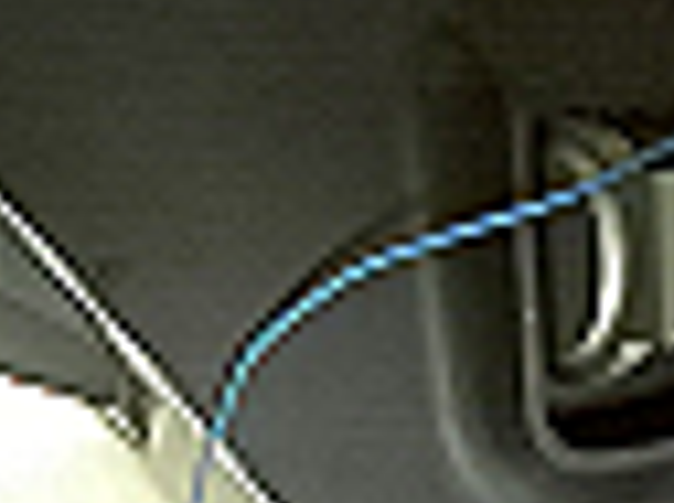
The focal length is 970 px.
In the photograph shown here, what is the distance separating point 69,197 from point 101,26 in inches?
2.99

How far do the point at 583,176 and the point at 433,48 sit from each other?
10.7 centimetres

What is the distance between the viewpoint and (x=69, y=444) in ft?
2.455

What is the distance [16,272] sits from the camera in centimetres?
43.2

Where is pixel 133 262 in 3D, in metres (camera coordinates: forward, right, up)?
(0.435, -0.083, -0.005)

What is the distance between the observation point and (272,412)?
0.441 metres

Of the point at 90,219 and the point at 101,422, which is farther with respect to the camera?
the point at 101,422

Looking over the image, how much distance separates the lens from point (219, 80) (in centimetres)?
45.2

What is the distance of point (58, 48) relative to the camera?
1.446ft

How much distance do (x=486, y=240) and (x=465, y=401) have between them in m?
0.078

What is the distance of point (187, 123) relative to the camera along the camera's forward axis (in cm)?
44.7

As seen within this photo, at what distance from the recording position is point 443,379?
463mm

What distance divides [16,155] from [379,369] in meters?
0.177

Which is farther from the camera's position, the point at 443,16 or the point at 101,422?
the point at 101,422

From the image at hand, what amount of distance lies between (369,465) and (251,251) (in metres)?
0.112

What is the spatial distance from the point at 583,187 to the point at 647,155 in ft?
0.104

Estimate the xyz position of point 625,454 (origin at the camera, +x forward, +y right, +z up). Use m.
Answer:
(0.473, 0.146, -0.103)

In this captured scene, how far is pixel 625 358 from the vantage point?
0.427 meters

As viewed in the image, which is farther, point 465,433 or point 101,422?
point 101,422

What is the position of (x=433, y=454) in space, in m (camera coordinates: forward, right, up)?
(0.462, 0.047, -0.097)

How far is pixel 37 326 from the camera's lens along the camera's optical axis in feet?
1.565
